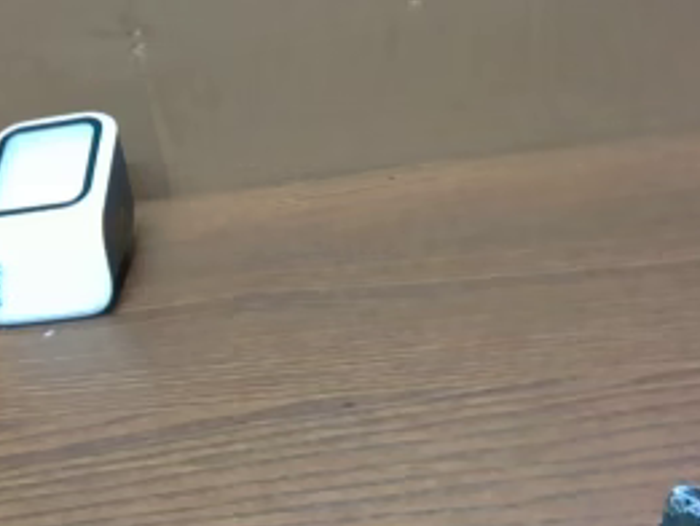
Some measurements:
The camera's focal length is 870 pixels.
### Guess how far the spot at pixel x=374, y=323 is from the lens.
471 mm.

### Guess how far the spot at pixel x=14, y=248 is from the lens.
489 mm.

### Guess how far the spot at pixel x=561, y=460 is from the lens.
369 mm.

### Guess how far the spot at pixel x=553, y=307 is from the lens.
464 mm.

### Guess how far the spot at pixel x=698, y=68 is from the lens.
615 mm.

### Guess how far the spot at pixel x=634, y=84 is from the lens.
620 mm.

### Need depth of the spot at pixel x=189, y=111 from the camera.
626 mm.

